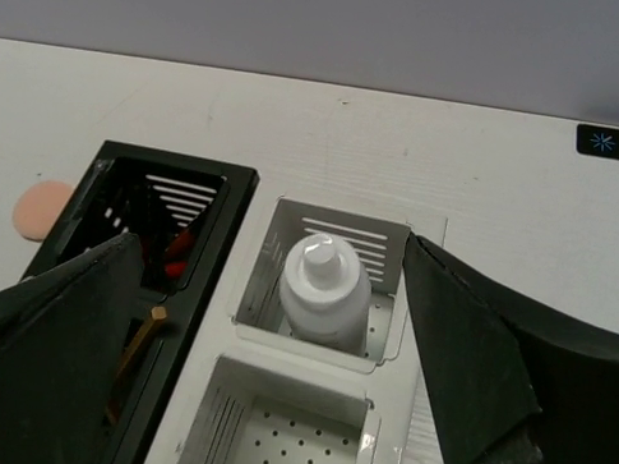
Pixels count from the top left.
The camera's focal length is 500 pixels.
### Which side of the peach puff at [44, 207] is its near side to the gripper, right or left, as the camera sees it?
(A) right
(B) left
A

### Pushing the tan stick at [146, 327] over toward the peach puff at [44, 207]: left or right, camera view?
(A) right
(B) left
B

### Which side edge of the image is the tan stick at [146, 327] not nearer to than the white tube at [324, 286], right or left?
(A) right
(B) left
A

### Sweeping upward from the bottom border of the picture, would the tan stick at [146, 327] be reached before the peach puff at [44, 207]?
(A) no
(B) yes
B

